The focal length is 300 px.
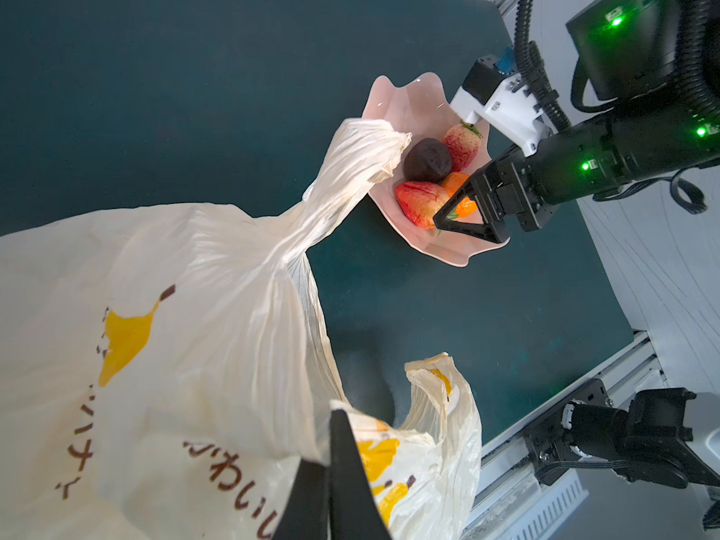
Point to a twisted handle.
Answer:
(348, 177)

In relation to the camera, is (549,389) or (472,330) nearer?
(472,330)

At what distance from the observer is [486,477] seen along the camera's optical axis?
39.5 centimetres

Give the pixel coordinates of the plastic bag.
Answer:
[180,326]

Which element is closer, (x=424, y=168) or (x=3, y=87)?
(x=3, y=87)

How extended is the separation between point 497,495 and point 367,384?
0.221 meters

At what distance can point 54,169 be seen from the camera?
0.786 ft

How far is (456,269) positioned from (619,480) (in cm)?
40.3

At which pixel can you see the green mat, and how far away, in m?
(87, 116), 0.260 m

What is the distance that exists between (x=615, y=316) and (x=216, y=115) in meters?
0.749

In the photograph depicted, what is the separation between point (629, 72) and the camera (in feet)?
0.695

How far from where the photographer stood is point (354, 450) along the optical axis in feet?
0.256

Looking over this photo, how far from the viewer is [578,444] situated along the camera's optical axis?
44.2cm

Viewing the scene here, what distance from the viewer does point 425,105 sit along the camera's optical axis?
42.4 cm

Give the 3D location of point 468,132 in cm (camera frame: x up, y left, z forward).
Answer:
(16.9, -13.9, 40.9)

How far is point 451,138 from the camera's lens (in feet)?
1.368

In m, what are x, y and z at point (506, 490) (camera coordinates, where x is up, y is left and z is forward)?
(-0.259, -0.182, 0.406)

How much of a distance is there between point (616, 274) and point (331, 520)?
31.78 inches

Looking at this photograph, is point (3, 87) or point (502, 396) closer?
point (3, 87)

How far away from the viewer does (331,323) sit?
1.109ft
